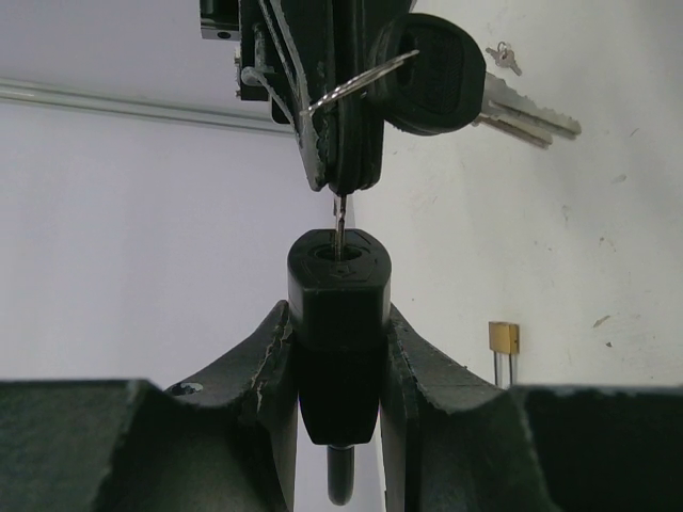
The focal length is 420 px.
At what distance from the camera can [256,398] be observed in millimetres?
66

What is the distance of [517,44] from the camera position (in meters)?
0.380

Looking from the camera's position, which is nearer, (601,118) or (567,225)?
(601,118)

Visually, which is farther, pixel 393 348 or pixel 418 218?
pixel 418 218

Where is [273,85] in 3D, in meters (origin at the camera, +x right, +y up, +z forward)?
(-0.025, 0.064, 0.154)

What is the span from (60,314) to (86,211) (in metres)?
0.178

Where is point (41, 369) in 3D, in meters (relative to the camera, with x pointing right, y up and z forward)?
(-0.443, -0.161, 0.609)

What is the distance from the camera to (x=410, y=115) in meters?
0.094

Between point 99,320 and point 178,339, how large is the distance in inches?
4.87

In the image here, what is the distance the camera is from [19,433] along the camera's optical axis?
0.103 ft

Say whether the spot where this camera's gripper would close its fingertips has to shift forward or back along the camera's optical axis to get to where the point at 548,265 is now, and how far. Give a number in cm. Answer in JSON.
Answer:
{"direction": "forward", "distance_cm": 18.9}

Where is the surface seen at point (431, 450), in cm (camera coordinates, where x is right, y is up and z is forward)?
(1.2, -2.5, 5.4)

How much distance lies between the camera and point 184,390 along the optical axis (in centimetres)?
7.1

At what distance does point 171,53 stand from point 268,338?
0.736 metres

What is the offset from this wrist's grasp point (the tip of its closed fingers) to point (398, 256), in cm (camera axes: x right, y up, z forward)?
(8.3, 2.3, 46.4)

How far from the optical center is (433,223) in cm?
51.6

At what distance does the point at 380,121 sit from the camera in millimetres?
105

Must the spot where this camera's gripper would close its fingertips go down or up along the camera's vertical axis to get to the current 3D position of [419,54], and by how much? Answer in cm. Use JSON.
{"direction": "up", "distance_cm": 6.4}

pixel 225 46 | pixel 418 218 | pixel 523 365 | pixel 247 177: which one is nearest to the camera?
pixel 523 365

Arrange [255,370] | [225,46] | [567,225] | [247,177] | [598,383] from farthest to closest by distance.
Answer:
[247,177]
[225,46]
[567,225]
[598,383]
[255,370]

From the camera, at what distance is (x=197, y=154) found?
2.615ft

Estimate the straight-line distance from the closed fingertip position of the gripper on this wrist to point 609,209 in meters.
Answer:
0.235

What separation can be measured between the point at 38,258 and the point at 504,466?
0.798 m

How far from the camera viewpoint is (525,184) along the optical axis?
0.365 metres

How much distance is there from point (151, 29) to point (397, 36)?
706mm

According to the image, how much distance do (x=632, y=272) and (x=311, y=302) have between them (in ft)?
0.847

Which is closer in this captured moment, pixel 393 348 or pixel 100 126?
pixel 393 348
